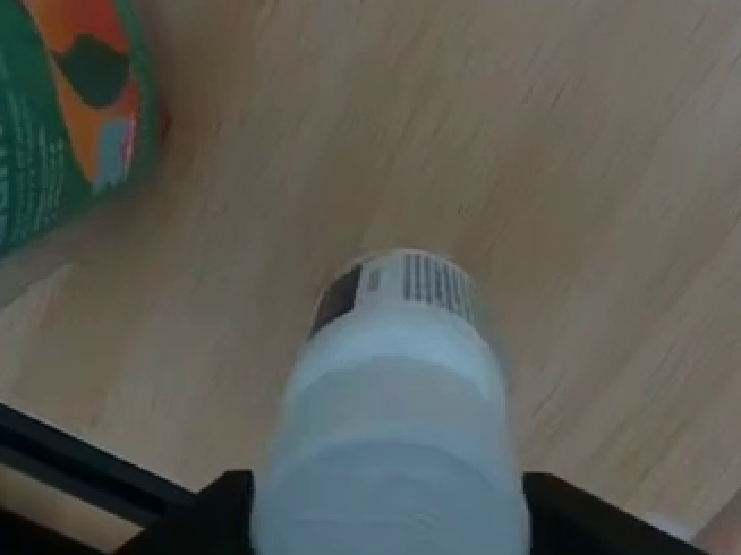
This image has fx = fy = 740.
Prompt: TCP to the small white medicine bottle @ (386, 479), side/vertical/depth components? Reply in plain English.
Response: It's 0.4 cm left, 1.4 cm up and 1.7 cm back.

